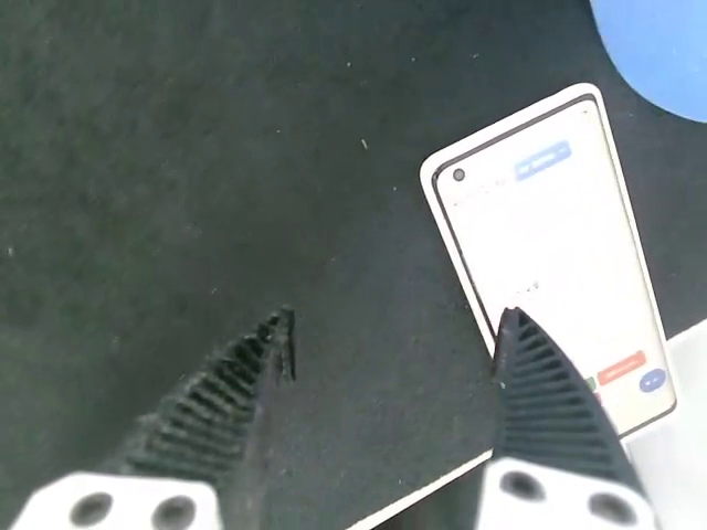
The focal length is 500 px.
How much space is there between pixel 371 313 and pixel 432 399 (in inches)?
1.96

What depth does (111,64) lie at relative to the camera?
166mm

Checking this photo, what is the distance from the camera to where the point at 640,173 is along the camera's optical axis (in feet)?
0.67

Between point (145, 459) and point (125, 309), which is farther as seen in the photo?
point (125, 309)

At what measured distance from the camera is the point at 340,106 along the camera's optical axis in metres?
0.18

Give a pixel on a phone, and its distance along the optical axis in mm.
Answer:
(551, 276), 206 mm

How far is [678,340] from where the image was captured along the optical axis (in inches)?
9.23

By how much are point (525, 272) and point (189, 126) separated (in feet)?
0.46

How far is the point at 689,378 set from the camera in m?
0.25

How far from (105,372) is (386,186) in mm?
129

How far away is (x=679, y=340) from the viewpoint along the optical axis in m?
0.23

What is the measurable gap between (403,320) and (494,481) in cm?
12.9

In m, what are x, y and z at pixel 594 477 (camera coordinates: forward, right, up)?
(0.078, 0.039, -0.034)

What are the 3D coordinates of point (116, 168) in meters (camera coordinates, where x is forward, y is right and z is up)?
(0.174, -0.080, 0.031)

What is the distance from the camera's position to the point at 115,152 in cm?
17.3

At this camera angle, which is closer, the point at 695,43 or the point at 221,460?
the point at 221,460

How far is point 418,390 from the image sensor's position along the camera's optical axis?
0.21m

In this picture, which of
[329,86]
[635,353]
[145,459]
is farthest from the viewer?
[635,353]
